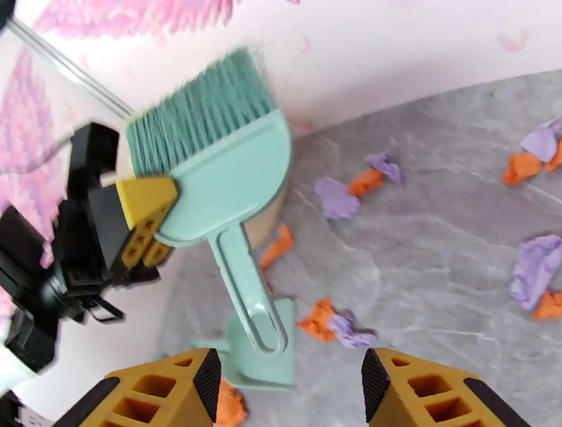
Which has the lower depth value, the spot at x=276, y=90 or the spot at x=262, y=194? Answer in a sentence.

I'd say the spot at x=262, y=194.

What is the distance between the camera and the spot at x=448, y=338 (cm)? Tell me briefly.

Estimated at 27.1 cm.

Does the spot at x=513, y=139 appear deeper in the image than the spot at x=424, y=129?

no

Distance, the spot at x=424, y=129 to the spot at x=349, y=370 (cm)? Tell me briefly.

Around 38.6 cm, point to point.

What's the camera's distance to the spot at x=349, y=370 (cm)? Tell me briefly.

Depth: 32.9 cm.

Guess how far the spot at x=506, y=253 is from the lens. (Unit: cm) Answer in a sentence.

The camera is 26.8 cm from the spot at x=506, y=253.

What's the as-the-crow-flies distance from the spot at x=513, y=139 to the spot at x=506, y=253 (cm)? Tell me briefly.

Approximately 17.5 cm.

